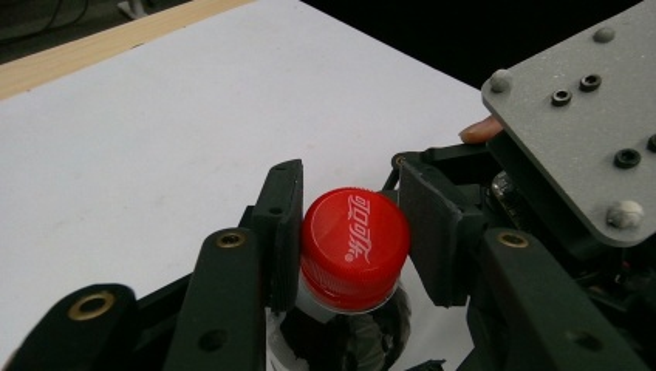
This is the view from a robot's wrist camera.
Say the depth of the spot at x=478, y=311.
The spot at x=478, y=311 sits about 7.5 cm away.
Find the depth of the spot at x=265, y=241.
Maybe 8.0 cm.
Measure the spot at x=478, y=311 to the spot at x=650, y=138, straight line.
I'd say 5.6 cm.
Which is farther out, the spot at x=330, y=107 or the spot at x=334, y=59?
The spot at x=334, y=59 is farther.
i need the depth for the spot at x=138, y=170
I'd estimate 30.8 cm.
